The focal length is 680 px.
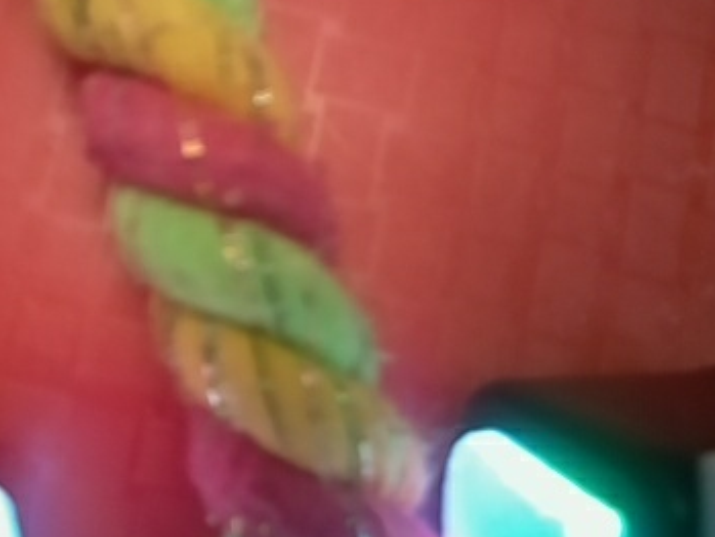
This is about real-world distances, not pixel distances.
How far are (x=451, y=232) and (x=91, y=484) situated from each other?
45 mm

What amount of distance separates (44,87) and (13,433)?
0.036 metres

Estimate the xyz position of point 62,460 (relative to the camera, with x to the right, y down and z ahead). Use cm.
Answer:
(-2.9, 1.9, 6.4)

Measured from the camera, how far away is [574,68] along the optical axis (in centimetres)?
7.7

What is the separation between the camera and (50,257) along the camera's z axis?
0.064m

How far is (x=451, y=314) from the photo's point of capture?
73 millimetres

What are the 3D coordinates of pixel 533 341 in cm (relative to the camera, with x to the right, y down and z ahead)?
(1.8, 0.7, 7.4)

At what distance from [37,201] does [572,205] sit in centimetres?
5.6

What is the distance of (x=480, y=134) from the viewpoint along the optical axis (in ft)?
0.245

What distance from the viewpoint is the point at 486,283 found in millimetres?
74

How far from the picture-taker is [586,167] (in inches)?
3.02

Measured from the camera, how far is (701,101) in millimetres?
80

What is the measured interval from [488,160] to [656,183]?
1.9cm

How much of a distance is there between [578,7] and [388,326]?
0.042 m

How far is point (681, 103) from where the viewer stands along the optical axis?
8.0cm

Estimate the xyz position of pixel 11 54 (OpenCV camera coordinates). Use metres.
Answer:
(-0.036, -0.022, 0.065)

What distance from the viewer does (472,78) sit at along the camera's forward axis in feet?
0.246
